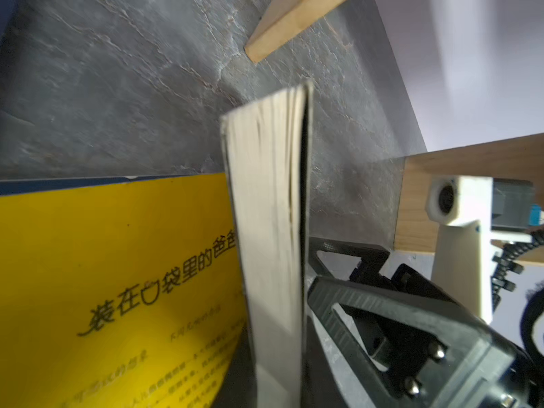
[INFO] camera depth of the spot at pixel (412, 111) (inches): 21.1
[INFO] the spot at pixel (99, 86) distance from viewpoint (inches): 4.7
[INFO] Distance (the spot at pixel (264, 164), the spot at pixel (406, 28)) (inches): 21.5
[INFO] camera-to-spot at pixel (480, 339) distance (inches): 4.0
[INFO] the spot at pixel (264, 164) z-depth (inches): 2.1
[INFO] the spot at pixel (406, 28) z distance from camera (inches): 16.9
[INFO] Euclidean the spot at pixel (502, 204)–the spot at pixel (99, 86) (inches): 9.4
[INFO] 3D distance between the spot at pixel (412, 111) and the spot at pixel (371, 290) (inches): 21.9
